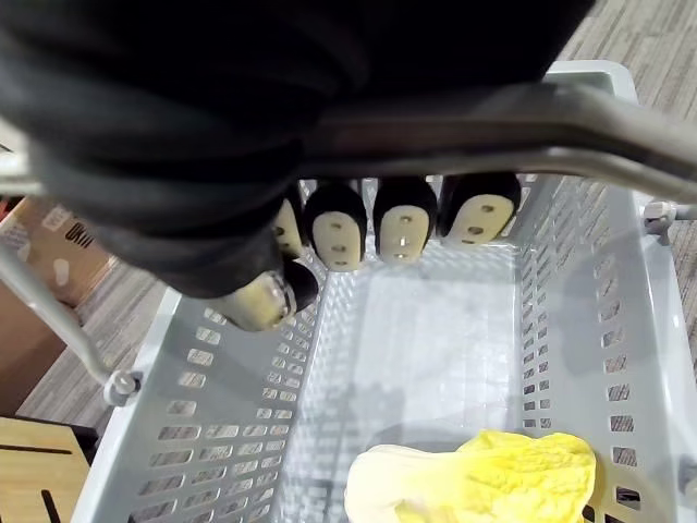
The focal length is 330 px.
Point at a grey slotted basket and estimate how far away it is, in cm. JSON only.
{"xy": [455, 359], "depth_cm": 33.7}
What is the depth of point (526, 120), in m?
0.061
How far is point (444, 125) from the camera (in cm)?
6.3
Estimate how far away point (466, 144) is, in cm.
6.6
